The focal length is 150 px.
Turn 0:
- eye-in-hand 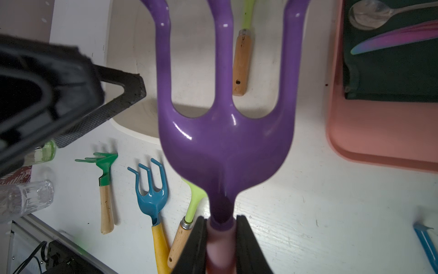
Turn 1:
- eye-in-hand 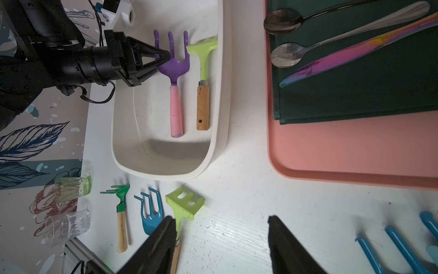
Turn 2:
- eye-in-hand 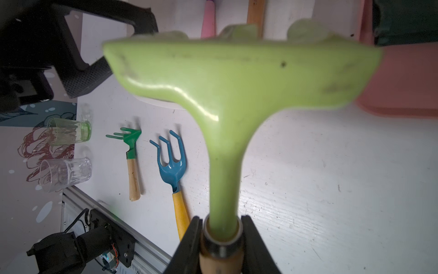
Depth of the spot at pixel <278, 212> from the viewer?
9.0 inches
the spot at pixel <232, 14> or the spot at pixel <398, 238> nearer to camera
the spot at pixel <398, 238>
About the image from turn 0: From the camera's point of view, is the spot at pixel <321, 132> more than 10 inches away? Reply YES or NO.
NO
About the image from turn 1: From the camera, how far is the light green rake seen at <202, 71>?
11.8 inches
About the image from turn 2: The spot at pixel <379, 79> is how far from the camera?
6.9 inches
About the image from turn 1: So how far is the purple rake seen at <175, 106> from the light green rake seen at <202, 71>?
3.5 inches
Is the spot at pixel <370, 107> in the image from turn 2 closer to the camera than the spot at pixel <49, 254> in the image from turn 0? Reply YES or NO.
YES
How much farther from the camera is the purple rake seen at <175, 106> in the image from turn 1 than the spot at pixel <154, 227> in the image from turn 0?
2.0 inches
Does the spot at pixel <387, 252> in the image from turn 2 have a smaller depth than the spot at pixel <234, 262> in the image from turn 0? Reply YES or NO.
NO
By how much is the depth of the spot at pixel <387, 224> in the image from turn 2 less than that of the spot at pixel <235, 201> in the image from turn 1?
3.6 inches
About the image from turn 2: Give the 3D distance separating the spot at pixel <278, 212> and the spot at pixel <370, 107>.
6.7 inches
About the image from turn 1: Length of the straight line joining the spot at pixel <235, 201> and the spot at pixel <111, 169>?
16.7 inches
